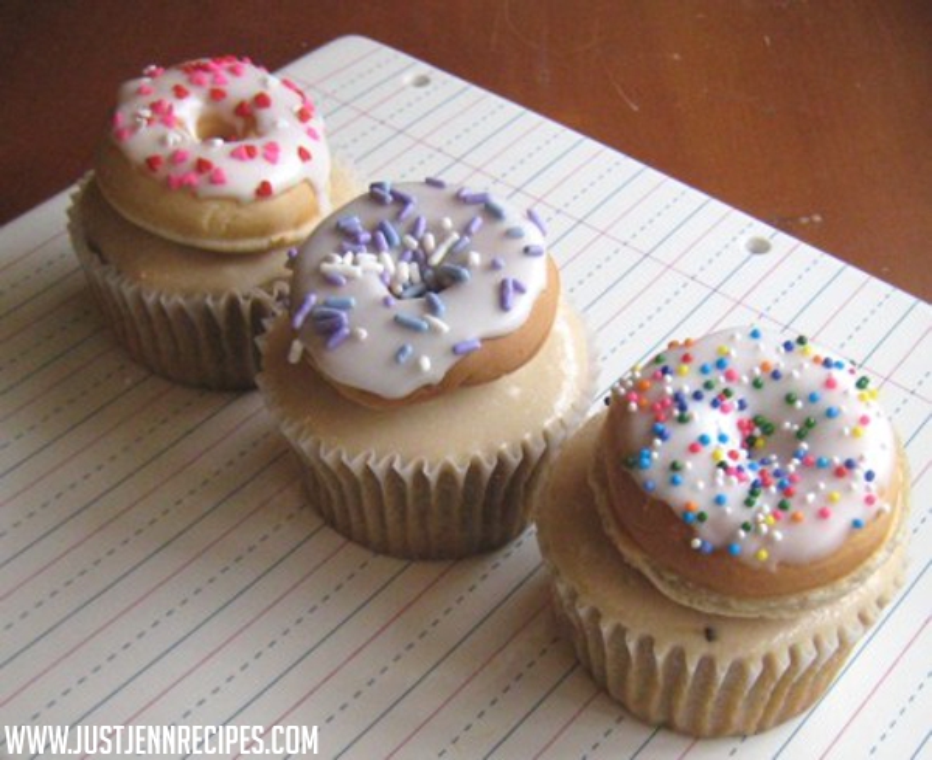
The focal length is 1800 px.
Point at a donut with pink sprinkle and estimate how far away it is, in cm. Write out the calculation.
Location: (216, 156)
Edge pixels: (107, 134), (328, 177)
Size in the image = sqrt((328 - 107)**2 + (177 - 134)**2) = 225 px
Actual size ~ 5.0 cm
Depth = focal length * actual size / size in the image = 1800 * 5.0 / 225 = 40.0 cm
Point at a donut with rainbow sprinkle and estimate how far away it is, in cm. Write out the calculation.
Location: (751, 468)
Edge pixels: (601, 446), (906, 490)
Size in the image = sqrt((906 - 601)**2 + (490 - 446)**2) = 308 px
Actual size ~ 5.8 cm
Depth = focal length * actual size / size in the image = 1800 * 5.8 / 308 = 33.9 cm
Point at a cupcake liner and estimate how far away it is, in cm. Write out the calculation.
Location: (687, 639)
Edge pixels: (541, 549), (824, 689)
Size in the image = sqrt((824 - 541)**2 + (689 - 549)**2) = 316 px
Actual size ~ 6.2 cm
Depth = focal length * actual size / size in the image = 1800 * 6.2 / 316 = 35.3 cm
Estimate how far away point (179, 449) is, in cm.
42.2
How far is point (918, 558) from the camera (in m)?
0.395
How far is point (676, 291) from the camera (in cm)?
45.4
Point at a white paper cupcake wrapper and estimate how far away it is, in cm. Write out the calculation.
Location: (705, 676)
Edge pixels: (581, 661), (830, 683)
Size in the image = sqrt((830 - 581)**2 + (683 - 661)**2) = 250 px
Actual size ~ 5.0 cm
Depth = focal length * actual size / size in the image = 1800 * 5.0 / 250 = 36.0 cm
